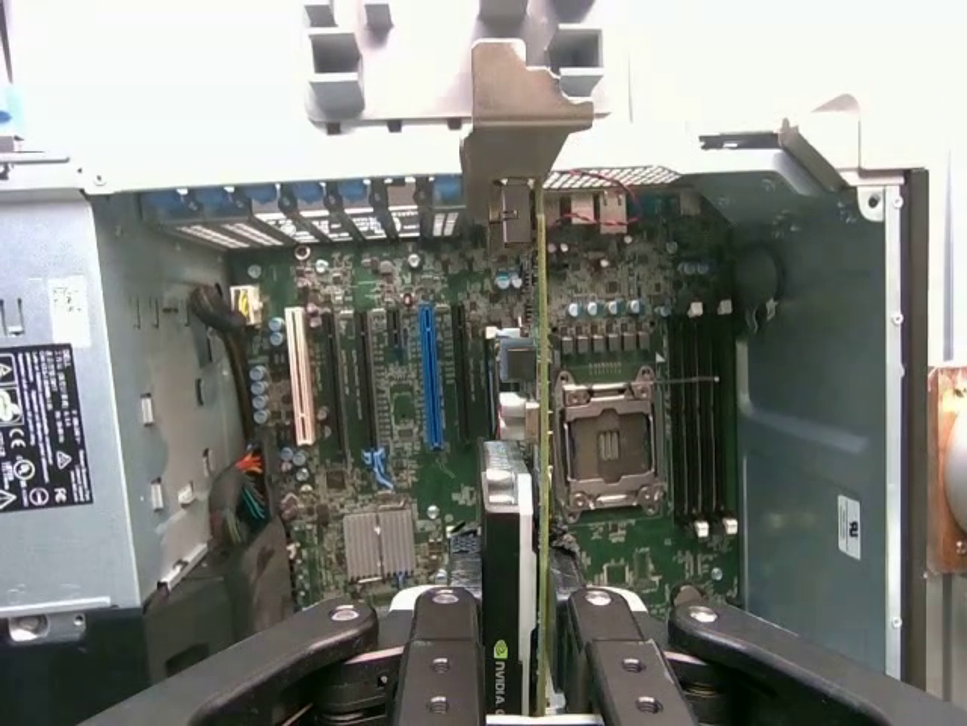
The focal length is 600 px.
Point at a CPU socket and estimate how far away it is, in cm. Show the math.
Location: (609, 454)
Opposite edges: (606, 385), (613, 507)
Apparent size = sqrt((613 - 606)**2 + (507 - 385)**2) = 122 px
Actual size ~ 8.3 cm
Distance from the camera = focal length * actual size / apparent size = 600 * 8.3 / 122 = 40.8 cm
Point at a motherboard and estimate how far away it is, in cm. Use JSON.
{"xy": [395, 354], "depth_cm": 38.5}
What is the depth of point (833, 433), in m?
0.31
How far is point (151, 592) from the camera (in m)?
0.25
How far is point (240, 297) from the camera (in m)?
0.35
